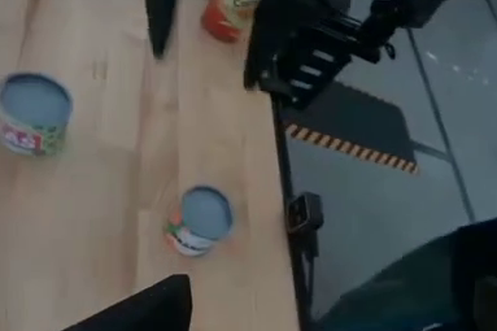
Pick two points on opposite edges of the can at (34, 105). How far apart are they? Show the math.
Physical size ≈ 8.1 cm
Opposite edges: (34, 73), (34, 155)
Apparent size = 155 - 73 = 82 px
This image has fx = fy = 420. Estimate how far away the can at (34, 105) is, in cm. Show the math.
Distance = focal length × physical size / apparent size = 420 × 8.1 / 82 = 41.5 cm
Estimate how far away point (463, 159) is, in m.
2.829
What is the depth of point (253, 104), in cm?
65.4
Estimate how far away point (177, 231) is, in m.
0.460
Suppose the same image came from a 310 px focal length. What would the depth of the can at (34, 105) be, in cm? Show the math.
Distance = focal length × physical size / apparent size = 310 × 8.1 / 82 = 30.6 cm
